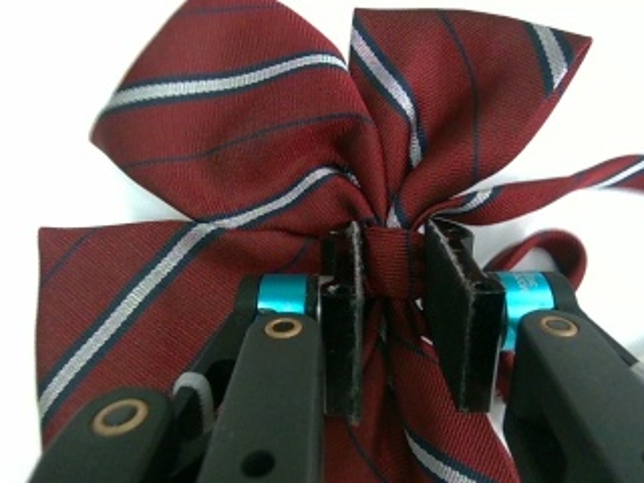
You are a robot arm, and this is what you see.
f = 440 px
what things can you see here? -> there's a dark red striped bow and a black gripper with teal parts, over a white surface.
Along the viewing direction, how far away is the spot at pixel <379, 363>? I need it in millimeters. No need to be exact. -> 115 mm
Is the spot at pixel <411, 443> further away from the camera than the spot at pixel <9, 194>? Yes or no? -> no
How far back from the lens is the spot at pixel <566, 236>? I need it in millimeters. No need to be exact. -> 103 mm
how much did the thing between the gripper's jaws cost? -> can't tell from the photo
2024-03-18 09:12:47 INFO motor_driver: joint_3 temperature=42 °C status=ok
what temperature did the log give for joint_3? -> 42 °C
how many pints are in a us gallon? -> there are 8 us pints in a us gallon.
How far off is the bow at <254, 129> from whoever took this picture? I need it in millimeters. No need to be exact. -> 118 mm
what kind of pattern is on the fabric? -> it has diagonal stripes in light grey and navy on a dark red background.
